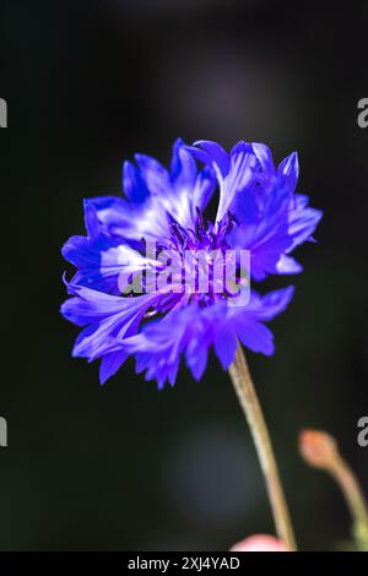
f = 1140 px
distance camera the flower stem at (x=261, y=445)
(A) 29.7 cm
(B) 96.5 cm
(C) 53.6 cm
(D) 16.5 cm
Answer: (D)
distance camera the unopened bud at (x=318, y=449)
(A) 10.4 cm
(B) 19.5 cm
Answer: (B)
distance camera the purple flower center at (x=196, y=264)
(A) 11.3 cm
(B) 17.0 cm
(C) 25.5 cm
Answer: (B)
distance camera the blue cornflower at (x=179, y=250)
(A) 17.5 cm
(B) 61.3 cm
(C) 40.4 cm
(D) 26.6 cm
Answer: (A)
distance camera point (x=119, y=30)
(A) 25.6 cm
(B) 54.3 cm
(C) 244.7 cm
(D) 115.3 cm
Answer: (A)
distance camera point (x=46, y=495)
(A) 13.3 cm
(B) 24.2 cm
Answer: (B)
